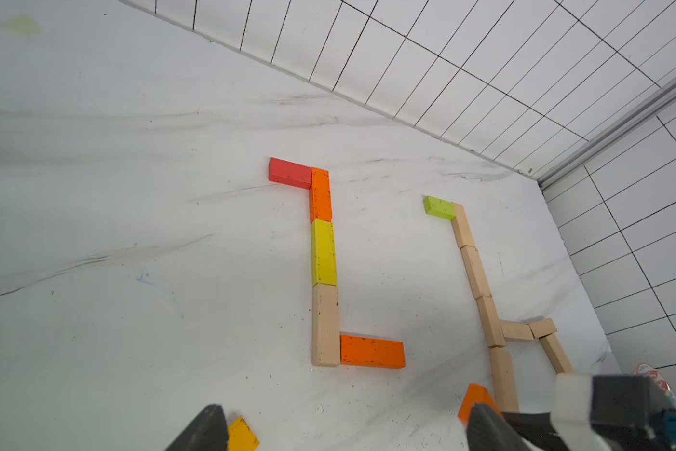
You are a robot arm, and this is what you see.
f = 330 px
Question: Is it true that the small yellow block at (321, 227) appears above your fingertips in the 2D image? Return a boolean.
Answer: True.

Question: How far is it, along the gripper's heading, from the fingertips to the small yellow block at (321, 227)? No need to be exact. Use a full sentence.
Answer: Depth-wise, along the approach, the small yellow block at (321, 227) lies in front of the fingers by 334 mm.

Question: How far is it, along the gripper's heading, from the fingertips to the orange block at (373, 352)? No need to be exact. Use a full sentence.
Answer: Depth-wise, along the approach, the orange block at (373, 352) lies in front of the fingers by 227 mm.

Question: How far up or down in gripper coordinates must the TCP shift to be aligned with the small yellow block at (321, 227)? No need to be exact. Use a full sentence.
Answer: The up/down offset of the small yellow block at (321, 227) from the tool axis, in the end effector's frame, is 103 mm down.

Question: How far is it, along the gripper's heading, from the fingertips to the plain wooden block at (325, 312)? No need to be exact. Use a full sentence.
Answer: Depth-wise, along the approach, the plain wooden block at (325, 312) lies in front of the fingers by 242 mm.

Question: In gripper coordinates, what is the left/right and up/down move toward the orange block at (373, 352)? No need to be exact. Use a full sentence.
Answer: The sideways and vertical offset from the gripper's axis to the orange block at (373, 352) is 41 mm right and 208 mm down.

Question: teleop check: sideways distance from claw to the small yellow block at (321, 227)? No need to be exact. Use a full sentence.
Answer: I need to move sideways to line up with the small yellow block at (321, 227), and the move is 23 mm left.

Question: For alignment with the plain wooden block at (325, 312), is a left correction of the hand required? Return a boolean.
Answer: true

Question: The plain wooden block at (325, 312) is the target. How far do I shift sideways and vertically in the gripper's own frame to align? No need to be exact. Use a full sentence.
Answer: To center the plain wooden block at (325, 312) on the tool axis, the gripper moves 17 mm left and 163 mm down.

